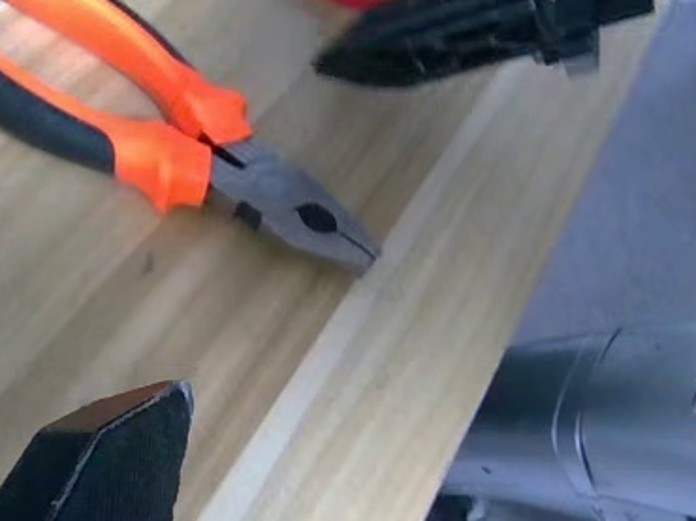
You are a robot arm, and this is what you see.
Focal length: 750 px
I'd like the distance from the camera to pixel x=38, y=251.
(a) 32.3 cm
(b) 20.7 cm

b

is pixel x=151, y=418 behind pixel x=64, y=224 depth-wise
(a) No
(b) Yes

a

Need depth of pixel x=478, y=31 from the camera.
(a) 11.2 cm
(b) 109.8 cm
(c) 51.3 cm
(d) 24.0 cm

d

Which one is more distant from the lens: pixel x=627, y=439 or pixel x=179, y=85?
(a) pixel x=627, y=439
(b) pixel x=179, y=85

a

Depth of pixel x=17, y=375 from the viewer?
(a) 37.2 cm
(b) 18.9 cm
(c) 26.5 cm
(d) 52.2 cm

b

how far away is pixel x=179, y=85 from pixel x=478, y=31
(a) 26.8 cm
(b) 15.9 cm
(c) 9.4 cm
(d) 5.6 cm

c

